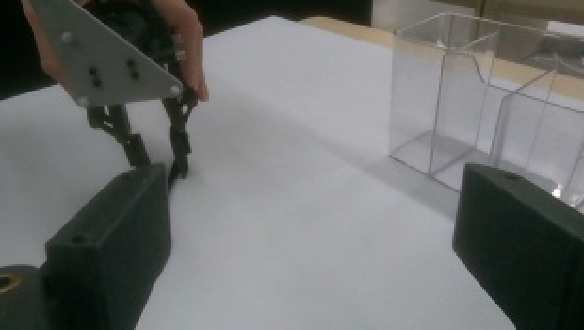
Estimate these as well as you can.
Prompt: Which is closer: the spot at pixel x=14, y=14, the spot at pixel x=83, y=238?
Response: The spot at pixel x=83, y=238

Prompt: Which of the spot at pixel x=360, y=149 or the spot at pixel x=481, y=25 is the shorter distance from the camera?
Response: The spot at pixel x=481, y=25

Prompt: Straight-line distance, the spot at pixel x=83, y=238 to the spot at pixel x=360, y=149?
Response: About 30.5 cm

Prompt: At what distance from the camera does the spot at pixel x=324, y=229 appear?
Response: About 27.8 cm

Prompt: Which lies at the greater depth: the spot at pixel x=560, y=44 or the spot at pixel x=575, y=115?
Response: The spot at pixel x=560, y=44

